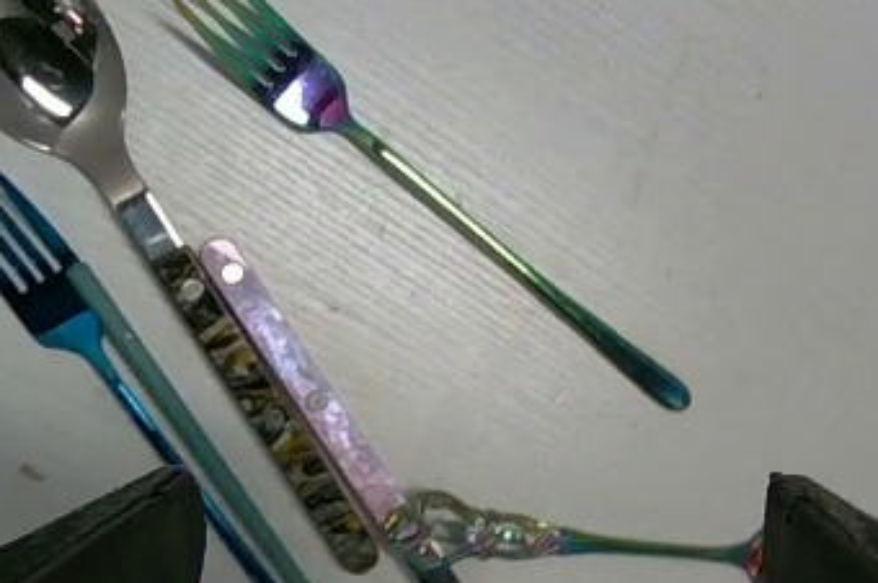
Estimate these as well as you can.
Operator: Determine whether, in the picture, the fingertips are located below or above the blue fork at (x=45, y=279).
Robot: Below.
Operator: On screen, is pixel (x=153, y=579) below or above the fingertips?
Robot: Below.
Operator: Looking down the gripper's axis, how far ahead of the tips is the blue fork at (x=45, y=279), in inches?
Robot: 4.8 inches.
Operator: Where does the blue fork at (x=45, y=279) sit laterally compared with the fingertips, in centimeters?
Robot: Left: 13.1 centimeters.
